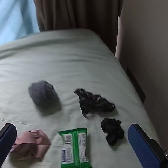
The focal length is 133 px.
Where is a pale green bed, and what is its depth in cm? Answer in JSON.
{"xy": [32, 57], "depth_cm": 62.6}
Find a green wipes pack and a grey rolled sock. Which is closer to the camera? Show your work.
Green wipes pack: pixel (74, 150), depth ≈ 28.5 cm
Grey rolled sock: pixel (43, 96), depth ≈ 38.0 cm
Depths: 28.5 < 38.0
Answer: green wipes pack
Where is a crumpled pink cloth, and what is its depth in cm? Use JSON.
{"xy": [33, 141], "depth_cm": 30.6}
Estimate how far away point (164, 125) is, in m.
0.464
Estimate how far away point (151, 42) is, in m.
0.495
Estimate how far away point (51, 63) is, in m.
0.574
